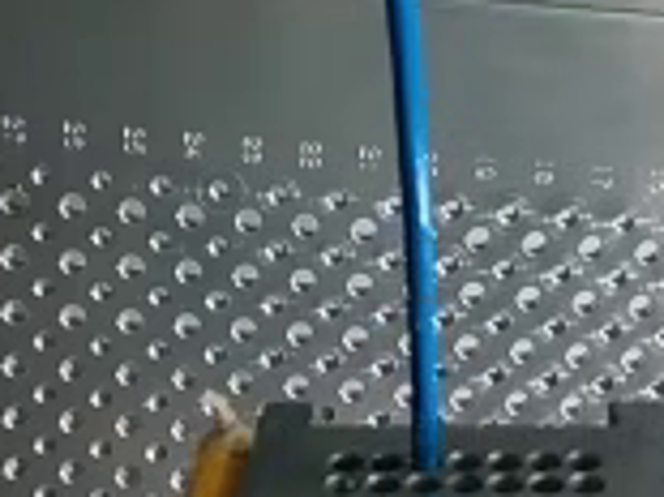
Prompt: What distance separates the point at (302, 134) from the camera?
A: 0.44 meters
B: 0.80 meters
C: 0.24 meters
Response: A

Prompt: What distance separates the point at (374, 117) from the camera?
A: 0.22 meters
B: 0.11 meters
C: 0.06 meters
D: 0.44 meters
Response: D

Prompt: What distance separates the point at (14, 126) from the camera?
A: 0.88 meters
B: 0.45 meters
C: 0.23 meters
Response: B

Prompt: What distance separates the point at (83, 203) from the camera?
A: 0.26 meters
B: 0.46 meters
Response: B

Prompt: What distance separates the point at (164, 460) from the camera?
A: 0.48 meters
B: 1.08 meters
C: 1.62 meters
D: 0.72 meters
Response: A

